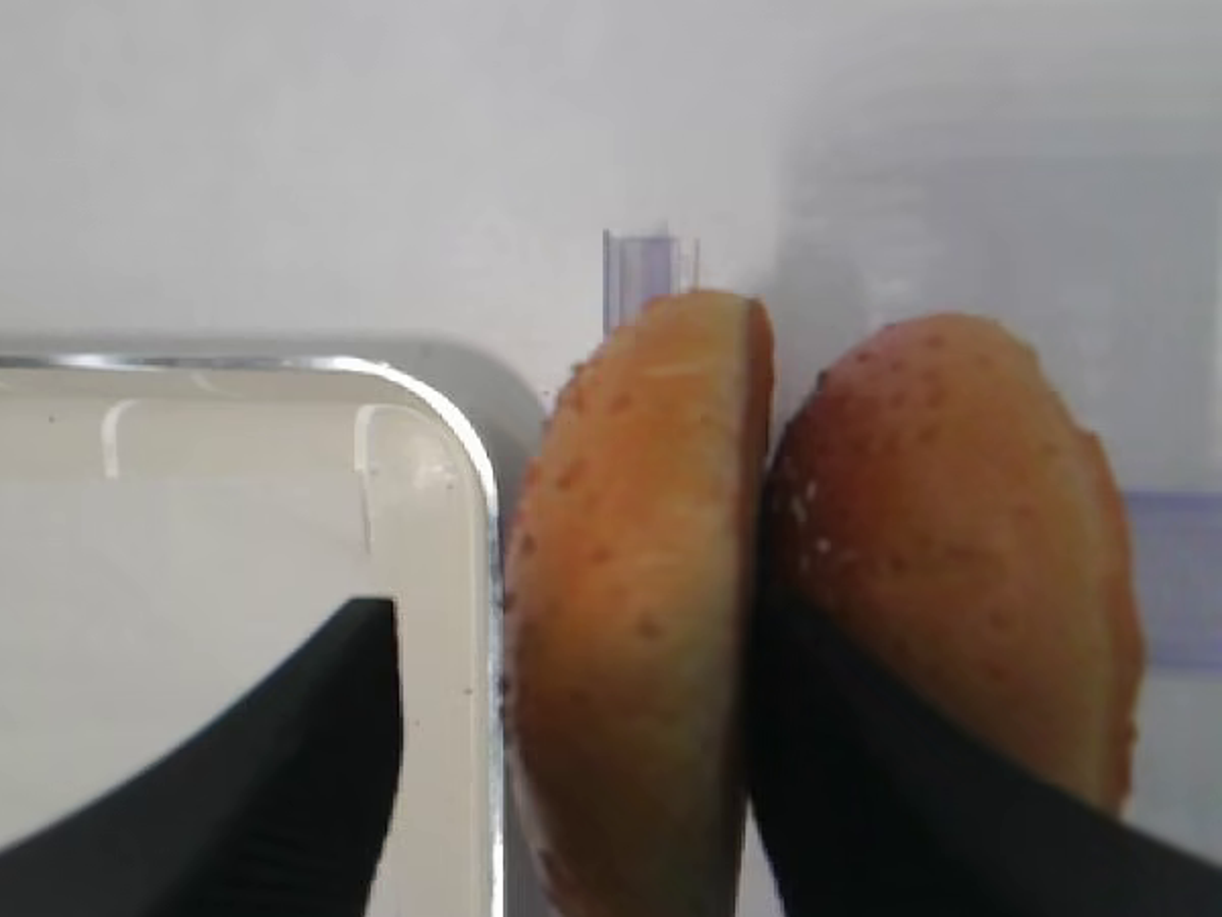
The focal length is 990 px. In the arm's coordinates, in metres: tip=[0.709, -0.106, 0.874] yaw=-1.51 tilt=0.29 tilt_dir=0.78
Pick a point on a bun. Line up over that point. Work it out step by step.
Bun: pixel (632, 551)
Where the gripper would land: (572, 661)
Offset right in the picture ~ 0.009 m
Offset up in the picture ~ 0.018 m
Picture right, in the arm's axes = (cos(yaw), sin(yaw)) = (cos(-1.51), sin(-1.51)) = (0.061, -0.998)
Picture up, in the arm's axes = (-sin(yaw), cos(yaw)) = (0.998, 0.061)
Move = offset right * picture right + offset up * picture up = 0.009 * (0.061, -0.998) + 0.018 * (0.998, 0.061) = (0.019, -0.008) m
Goal = tip + move = (0.709, -0.106) + (0.019, -0.008) = (0.728, -0.114) m
Distance to move = sqrt(0.019**2 + (-0.008)**2) = 0.021 m
Lined up before moving (within 0.02 m)? 0.021 >= 0.02, so no
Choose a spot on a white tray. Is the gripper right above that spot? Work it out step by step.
White tray: pixel (115, 504)
Where the gripper would land: (572, 661)
Offset right in the picture ~ -0.118 m
Offset up in the picture ~ -0.002 m
Picture right, in the arm's axes = (cos(yaw), sin(yaw)) = (cos(-1.51), sin(-1.51)) = (0.061, -0.998)
Picture up, in the arm's axes = (-sin(yaw), cos(yaw)) = (0.998, 0.061)
Move = offset right * picture right + offset up * picture up = -0.118 * (0.061, -0.998) + (-0.002) * (0.998, 0.061) = (-0.009, 0.118) m
Goal = tip + move = (0.709, -0.106) + (-0.009, 0.118) = (0.700, 0.012) m
Distance to move = sqrt((-0.009)**2 + 0.118**2) = 0.118 m
Lined up (within 0.02 m)? 0.118 >= 0.02, so no
